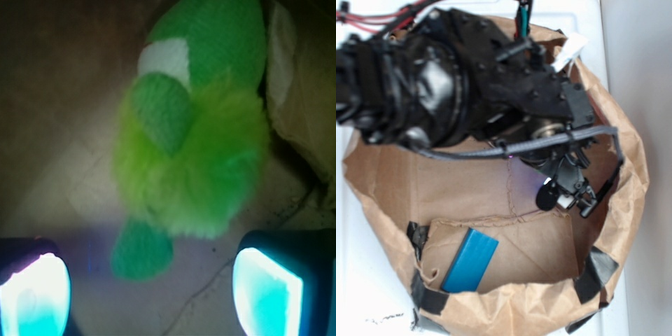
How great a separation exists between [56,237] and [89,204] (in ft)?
0.06

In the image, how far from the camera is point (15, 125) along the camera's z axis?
0.08m

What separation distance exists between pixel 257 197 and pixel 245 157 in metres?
0.04

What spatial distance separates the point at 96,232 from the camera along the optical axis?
8.0 centimetres

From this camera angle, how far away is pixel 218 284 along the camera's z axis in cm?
7.8

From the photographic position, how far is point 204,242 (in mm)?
79

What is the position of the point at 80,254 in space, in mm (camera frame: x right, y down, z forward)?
(-31, 32, 80)

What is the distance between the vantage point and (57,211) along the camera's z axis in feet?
0.27

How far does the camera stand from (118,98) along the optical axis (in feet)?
0.27

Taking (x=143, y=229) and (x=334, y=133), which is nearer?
(x=143, y=229)

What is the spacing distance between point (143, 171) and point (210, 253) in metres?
0.05

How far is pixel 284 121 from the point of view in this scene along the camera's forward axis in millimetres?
77

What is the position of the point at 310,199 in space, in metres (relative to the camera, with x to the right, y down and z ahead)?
(0.048, 0.010, 0.080)

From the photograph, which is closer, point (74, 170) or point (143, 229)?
point (143, 229)

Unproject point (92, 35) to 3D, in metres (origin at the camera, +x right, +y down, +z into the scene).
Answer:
(-0.027, -0.048, 0.080)

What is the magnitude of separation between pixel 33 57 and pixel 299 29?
0.10m

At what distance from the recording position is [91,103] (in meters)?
0.08

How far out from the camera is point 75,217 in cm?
8.1

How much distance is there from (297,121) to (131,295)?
0.266 ft

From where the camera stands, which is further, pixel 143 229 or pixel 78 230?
pixel 78 230
